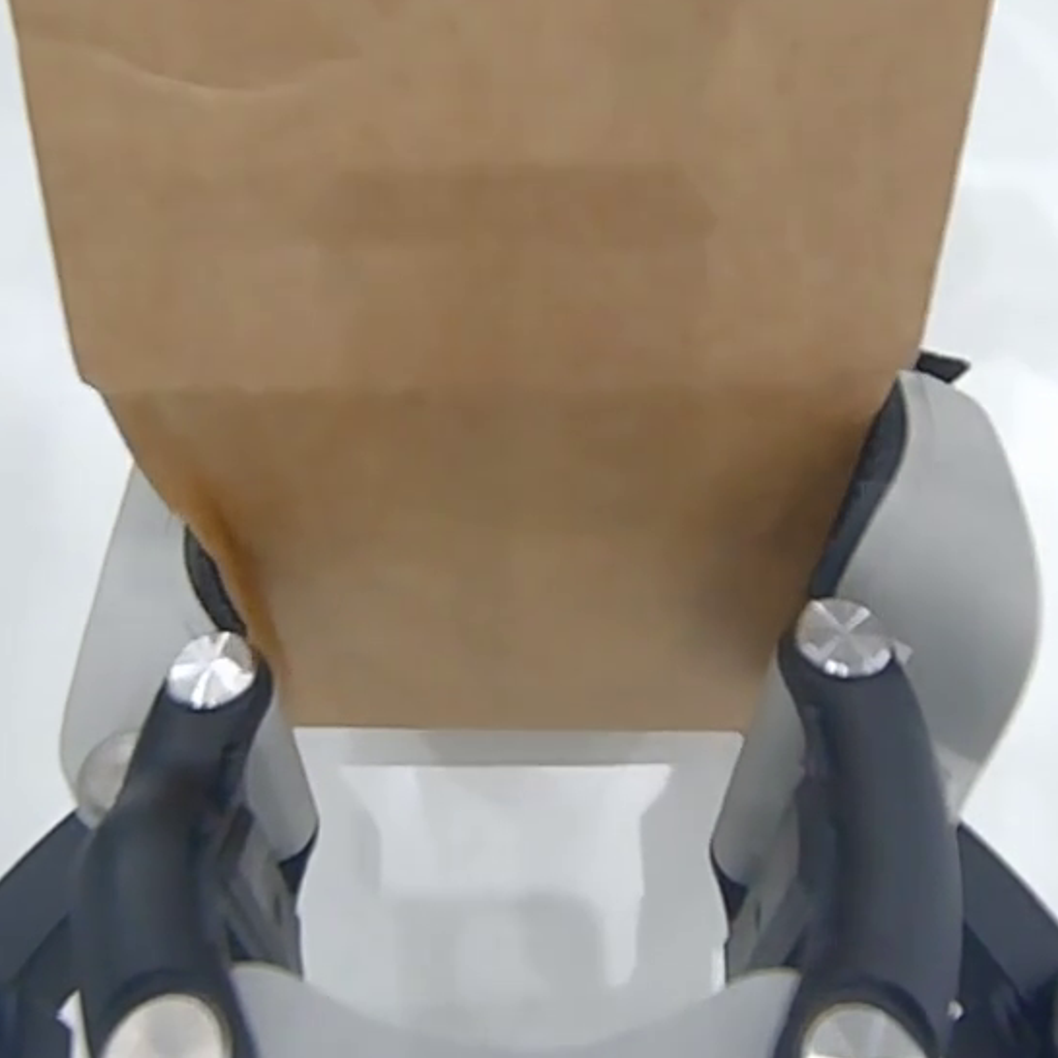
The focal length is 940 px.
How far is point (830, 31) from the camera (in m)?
0.07
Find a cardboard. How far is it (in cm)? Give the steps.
Position in the image: (502, 39)
Edge pixels: (26, 88), (971, 88)
Size in pixels = 971 - 26 = 945 px
Actual size ≈ 8.0 cm
Depth = focal length × actual size / size in pixels = 940 × 8.0 / 945 = 8.0 cm
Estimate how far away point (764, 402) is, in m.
0.09
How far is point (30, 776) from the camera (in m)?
0.18
